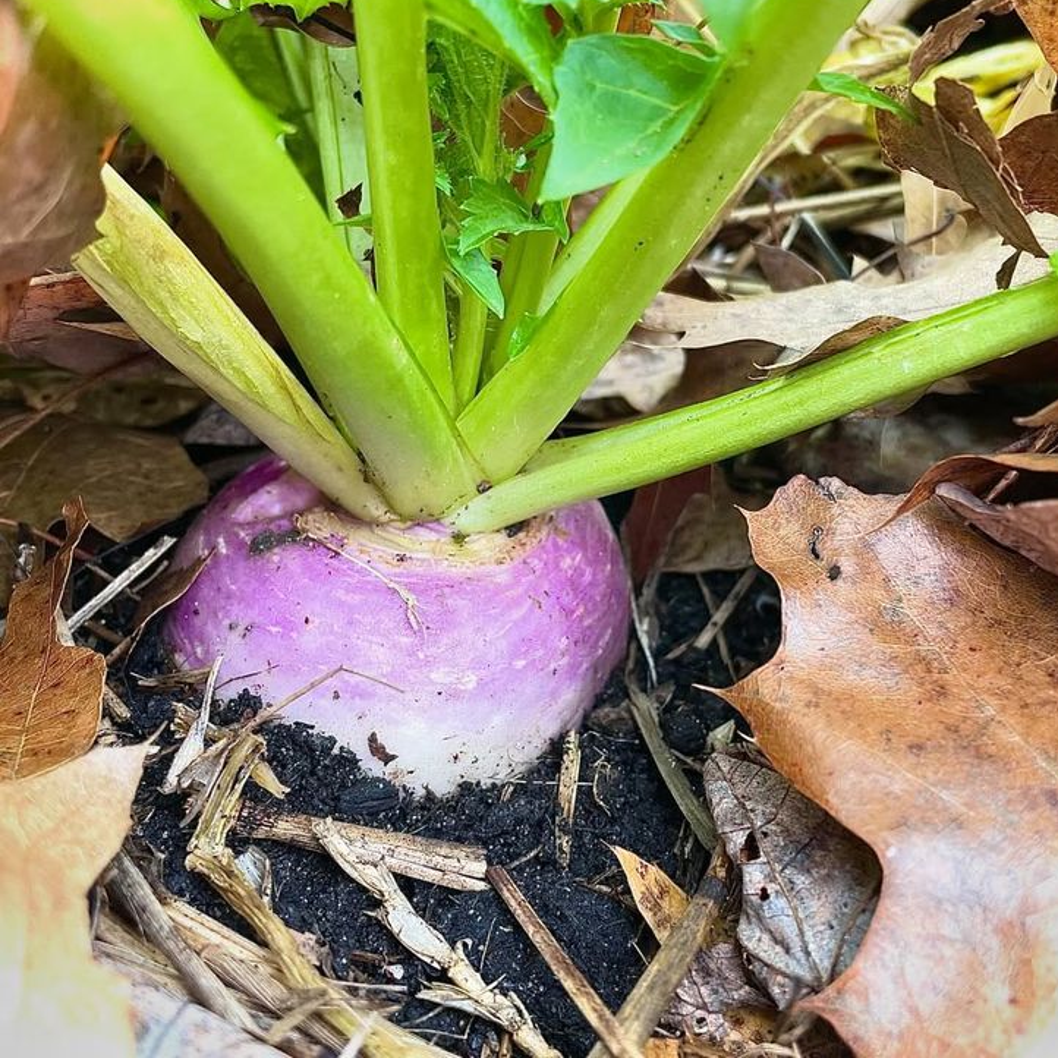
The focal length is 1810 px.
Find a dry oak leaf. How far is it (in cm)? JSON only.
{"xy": [840, 305], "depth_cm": 35.8}
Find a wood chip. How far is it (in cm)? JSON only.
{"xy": [374, 846], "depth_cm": 29.7}
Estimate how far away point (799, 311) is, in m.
0.359
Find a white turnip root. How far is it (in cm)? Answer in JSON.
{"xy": [402, 624], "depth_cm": 30.8}
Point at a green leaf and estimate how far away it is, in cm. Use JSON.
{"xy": [620, 109], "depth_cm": 24.4}
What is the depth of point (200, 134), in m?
0.244
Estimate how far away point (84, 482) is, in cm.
34.9
